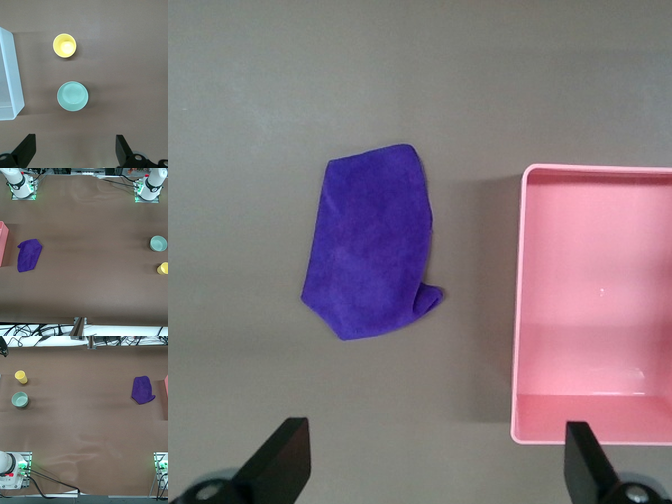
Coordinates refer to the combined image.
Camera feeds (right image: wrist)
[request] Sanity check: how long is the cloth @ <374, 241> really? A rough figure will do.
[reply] 23 cm.
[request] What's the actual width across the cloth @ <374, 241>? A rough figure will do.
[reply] 16 cm.
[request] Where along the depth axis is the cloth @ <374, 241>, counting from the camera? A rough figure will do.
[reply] 55 cm.
